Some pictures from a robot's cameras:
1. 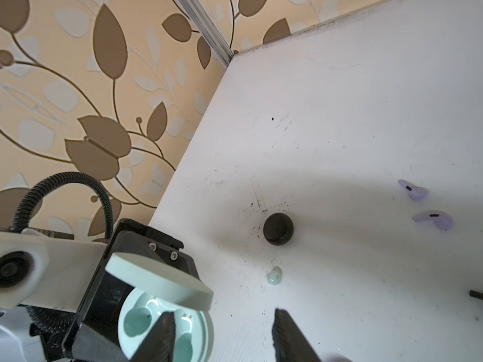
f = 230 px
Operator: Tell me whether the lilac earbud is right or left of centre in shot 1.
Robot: right
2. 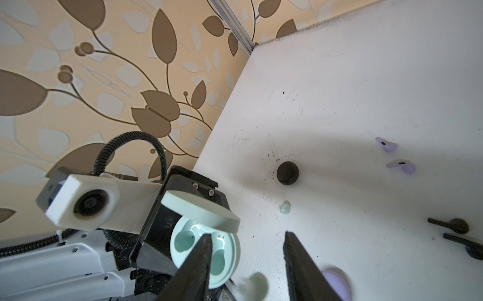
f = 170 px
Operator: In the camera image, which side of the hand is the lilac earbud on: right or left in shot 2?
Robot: right
